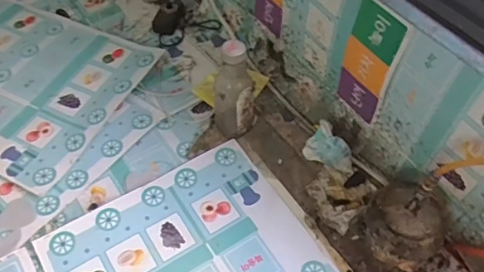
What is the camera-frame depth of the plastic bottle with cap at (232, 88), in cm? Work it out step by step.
Opposite edges: (229, 39), (237, 137)
Actual size parallel to the image plane ≈ 17.2 cm
Size in the image = √((237 − 229)² + (137 − 39)²) = 98 px
Focal length ≈ 470 px
Depth = focal length × actual size / size in the image = 470 × 17.2 / 98 = 82.5 cm
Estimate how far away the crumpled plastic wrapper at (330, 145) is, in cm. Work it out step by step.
Opposite edges: (302, 150), (351, 167)
Actual size parallel to the image plane ≈ 9.2 cm
Size in the image = √((351 − 302)² + (167 − 150)²) = 52 px
Depth = focal length × actual size / size in the image = 470 × 9.2 / 52 = 83.2 cm
